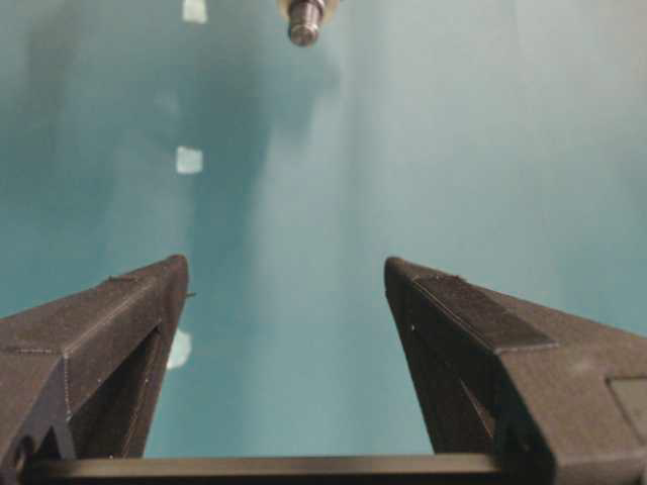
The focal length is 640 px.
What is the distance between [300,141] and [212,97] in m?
0.047

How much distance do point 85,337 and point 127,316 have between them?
0.68 inches

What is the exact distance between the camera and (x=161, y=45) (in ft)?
1.011

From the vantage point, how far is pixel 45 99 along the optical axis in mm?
295

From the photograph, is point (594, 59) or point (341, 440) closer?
point (341, 440)

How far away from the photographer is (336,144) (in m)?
0.316

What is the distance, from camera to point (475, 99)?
0.341 meters

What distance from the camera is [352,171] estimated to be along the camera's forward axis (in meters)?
0.313

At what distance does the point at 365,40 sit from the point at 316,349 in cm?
16.4

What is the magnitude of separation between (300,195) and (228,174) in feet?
0.115

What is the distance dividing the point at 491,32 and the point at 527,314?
0.974ft

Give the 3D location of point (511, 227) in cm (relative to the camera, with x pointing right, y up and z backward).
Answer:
(10.1, 0.6, -32.5)

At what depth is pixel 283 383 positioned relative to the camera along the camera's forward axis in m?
0.281

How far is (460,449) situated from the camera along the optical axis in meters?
0.116

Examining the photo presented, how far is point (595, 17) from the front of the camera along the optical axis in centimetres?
37.9

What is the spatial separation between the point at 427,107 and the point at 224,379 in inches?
6.73

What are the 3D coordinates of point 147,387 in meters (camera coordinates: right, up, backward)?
(-0.032, -0.029, -0.126)

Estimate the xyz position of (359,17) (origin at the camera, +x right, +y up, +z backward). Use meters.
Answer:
(0.025, 0.118, -0.341)

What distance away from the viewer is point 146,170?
29.7cm
